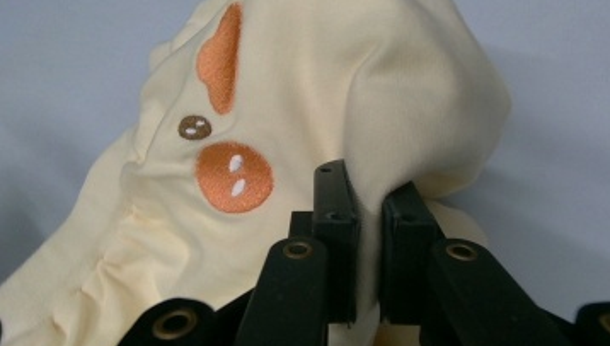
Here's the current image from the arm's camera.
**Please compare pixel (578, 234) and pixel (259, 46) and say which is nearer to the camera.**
pixel (259, 46)

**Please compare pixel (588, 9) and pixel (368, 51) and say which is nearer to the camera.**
pixel (368, 51)

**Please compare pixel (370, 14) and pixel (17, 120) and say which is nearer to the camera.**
pixel (370, 14)

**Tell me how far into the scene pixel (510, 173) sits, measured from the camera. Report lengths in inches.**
around 6.7 in

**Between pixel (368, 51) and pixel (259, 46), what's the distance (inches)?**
around 1.7 in

